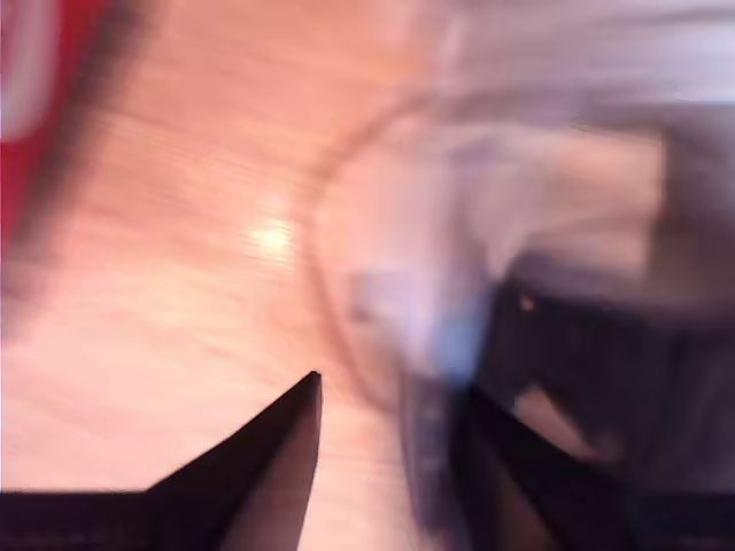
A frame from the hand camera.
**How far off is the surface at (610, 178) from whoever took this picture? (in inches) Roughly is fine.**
7 inches

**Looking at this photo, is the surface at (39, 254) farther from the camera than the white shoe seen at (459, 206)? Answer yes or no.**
Yes

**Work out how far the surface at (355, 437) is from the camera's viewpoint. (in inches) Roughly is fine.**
8 inches

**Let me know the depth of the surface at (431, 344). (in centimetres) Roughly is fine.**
19 centimetres

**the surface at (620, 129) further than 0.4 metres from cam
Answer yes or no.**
No

